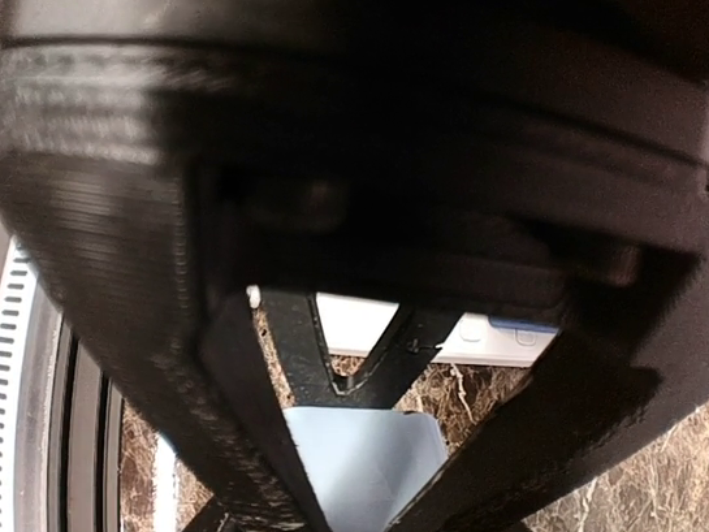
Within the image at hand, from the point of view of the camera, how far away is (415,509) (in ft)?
0.18

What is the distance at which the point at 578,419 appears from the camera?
33 mm

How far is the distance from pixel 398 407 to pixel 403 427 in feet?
0.69

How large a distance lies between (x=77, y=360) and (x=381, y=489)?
0.29 metres

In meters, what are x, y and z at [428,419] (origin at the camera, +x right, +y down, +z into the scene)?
(0.017, 0.035, 0.098)

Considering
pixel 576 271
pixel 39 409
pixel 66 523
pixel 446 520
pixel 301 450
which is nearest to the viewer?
pixel 576 271

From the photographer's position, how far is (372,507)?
0.237 ft

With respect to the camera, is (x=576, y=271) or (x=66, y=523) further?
(x=66, y=523)

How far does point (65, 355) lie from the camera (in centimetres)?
27.4

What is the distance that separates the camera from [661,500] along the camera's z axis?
28.2cm

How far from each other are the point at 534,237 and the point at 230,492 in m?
0.04

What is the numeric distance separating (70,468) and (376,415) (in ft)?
0.90

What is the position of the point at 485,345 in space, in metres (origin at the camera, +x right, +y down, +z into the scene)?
(0.088, 0.053, 0.286)

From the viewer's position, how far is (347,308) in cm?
28.3

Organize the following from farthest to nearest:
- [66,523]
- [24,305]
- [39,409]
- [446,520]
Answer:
[24,305] → [39,409] → [66,523] → [446,520]

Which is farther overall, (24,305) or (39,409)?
(24,305)

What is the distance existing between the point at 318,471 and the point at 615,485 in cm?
32.8

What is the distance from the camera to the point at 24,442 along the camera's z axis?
243mm

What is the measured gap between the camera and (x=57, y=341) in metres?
0.28

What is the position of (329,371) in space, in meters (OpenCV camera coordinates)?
(-0.006, 0.024, 0.100)

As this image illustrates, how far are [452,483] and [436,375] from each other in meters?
0.27

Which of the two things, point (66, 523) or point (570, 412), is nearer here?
point (570, 412)

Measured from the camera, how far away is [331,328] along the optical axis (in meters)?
0.28
